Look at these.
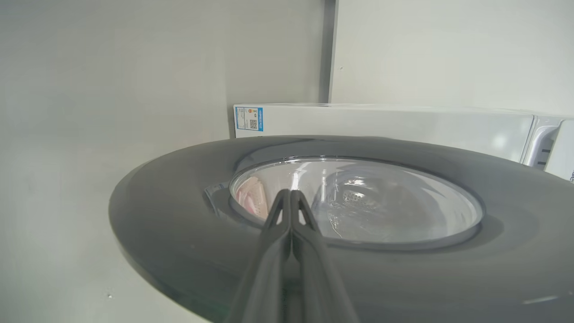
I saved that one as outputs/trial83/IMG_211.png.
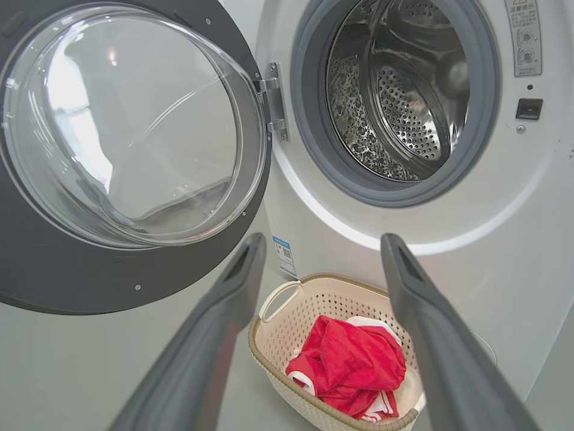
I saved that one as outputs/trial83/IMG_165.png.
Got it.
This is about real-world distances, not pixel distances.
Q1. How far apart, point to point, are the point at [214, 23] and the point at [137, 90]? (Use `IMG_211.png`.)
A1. About 27.1 cm.

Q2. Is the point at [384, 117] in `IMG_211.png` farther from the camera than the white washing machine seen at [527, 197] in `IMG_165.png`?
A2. Yes.

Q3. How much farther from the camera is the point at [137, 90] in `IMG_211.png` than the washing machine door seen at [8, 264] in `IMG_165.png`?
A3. 12.8 cm.

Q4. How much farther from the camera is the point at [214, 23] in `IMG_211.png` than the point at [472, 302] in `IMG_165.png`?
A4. 13.3 cm.

